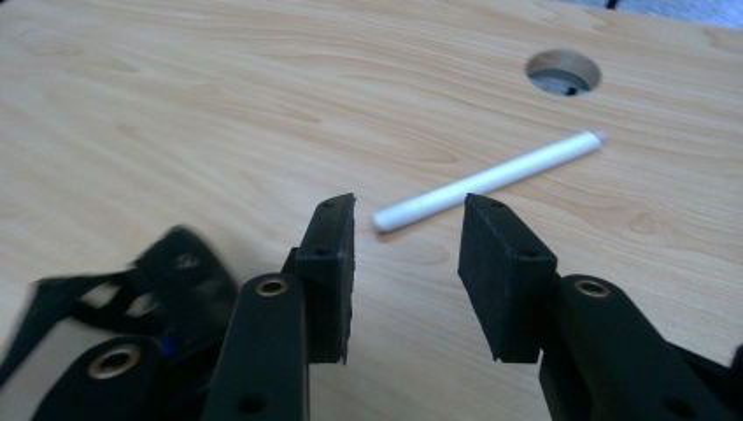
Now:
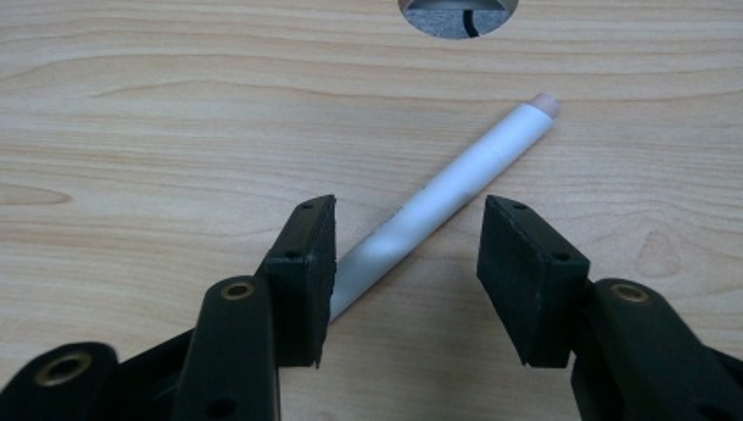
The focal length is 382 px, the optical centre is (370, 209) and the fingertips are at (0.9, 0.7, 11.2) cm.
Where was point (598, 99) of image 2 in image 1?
[632, 143]
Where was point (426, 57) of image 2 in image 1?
[535, 99]
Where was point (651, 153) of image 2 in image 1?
[655, 176]
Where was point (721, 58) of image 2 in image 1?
[715, 140]
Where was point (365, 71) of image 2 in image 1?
[497, 98]
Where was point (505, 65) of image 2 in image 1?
[581, 114]
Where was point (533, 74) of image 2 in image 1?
[597, 122]
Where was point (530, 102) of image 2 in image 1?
[590, 131]
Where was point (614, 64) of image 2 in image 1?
[647, 127]
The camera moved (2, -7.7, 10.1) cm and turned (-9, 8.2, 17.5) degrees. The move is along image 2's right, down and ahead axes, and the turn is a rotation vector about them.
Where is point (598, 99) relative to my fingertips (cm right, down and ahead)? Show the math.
Same point in image 1: (632, 143)
Lens distortion: small
With the camera's turn undone = (632, 143) rotated by (9, -8.2, -17.5) degrees = (531, 20)
Disparity in y = 20 - 99 = -79 px
Pixels from centre = 20 - 209 = -189 px
Depth = (focal length · move down - pixels from centre · move ahead) / disparity = (382 · (-7.7) - (-189) · 10.1) / (-79) = (-2941.4 - (-1908.9)) / (-79) = -1032.5 / (-79) = 13.1 cm
Right of the camera = (x - centre x) · depth / focal length = (598 - 370) · 13.1 / 382 = 7.8 cm
Down from the camera = (y - centre y) · depth / focal length = (99 - 209) · 13.1 / 382 = -3.8 cm
From the fingertips = (right, down, depth) - fingertips = (7.8, -3.8, 13.1) - (0.9, 0.7, 11.2) = (6.9, -4.5, 1.9) cm
If I closed now, would that point be between the fingertips? no
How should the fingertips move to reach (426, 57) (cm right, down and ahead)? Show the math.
Same point in image 1: (535, 99)
Lens distortion: small
With the camera's turn undone = (535, 99) rotated by (9, -8.2, -17.5) degrees = (433, -1)
Disparity in y = -1 - 57 = -58 px
Pixels from centre = -1 - 209 = -210 px
Depth = (focal length · move down - pixels from centre · move ahead) / disparity = (382 · (-7.7) - (-210) · 10.1) / (-58) = (-2941.4 - (-2121)) / (-58) = -820.4 / (-58) = 14.1 cm
Right of the camera = (x - centre x) · depth / focal length = (426 - 370) · 14.1 / 382 = 2.1 cm
Down from the camera = (y - centre y) · depth / focal length = (57 - 209) · 14.1 / 382 = -5.6 cm
From the fingertips = (right, down, depth) - fingertips = (2.1, -5.6, 14.1) - (0.9, 0.7, 11.2) = (1.2, -6.3, 2.9) cm
If I closed now, would that point be between the fingertips? no
